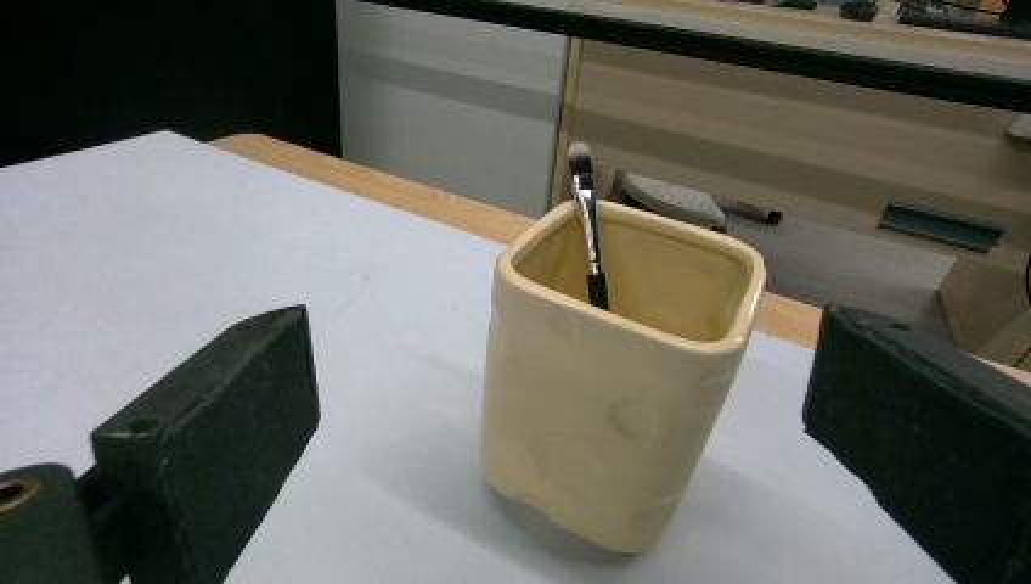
Q: Roughly how long would you say the cup is? A rough figure will do. Write numbers in words.
A: thirteen centimetres
Q: How broad is the cup? A rough figure will do. Write numbers in words.
A: eight centimetres
Q: how far is it the thin black-handled brush at (582, 171) to the cup at (606, 380)
A rough figure will do. Write numbers in words.
A: nine centimetres
Q: If I'm looking through this camera, how far away is the cup? A rough figure will do. Write numbers in words.
A: sixteen centimetres
